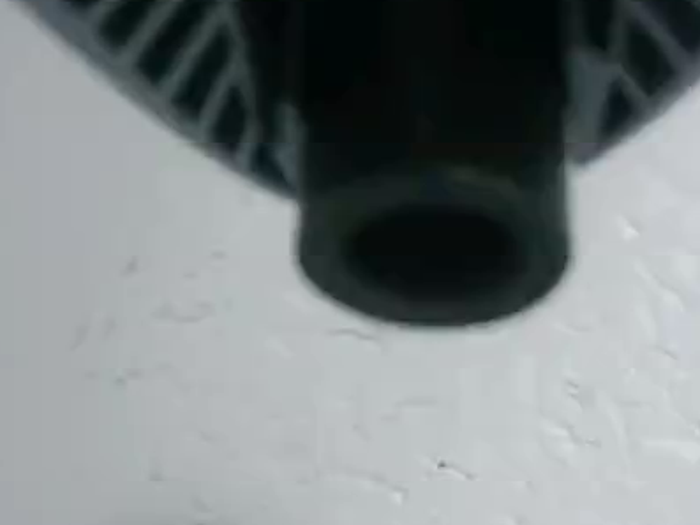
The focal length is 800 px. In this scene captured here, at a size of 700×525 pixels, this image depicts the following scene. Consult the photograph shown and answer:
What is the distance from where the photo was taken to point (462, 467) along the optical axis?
0.302 metres

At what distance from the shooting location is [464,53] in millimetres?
81

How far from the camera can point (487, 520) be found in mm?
298

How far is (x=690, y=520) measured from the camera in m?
0.289

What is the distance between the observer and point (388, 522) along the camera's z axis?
0.302 metres

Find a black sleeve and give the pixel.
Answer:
[432,189]

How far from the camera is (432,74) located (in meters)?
0.080

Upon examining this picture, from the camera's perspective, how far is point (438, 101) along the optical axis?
8.0 cm

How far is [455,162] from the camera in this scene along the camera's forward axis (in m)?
0.078
